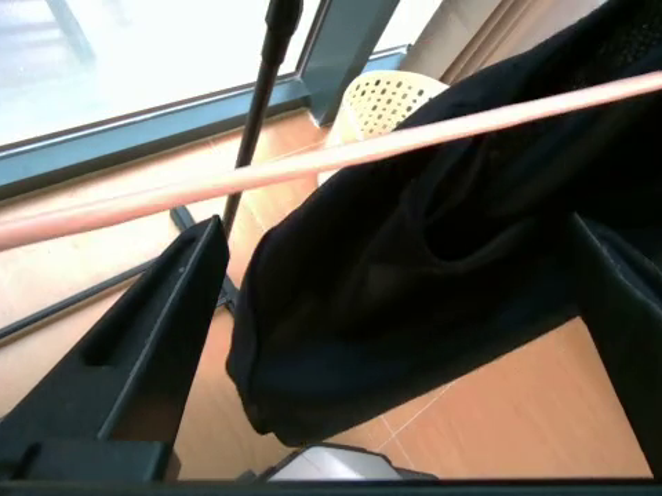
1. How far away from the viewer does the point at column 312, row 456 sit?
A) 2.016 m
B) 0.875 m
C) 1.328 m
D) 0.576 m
B
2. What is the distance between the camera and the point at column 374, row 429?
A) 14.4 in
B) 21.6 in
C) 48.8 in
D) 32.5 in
C
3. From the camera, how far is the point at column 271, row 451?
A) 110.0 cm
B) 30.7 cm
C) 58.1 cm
A
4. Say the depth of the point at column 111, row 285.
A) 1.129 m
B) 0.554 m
A
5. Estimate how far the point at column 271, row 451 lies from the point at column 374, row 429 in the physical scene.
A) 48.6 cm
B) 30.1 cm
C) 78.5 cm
B
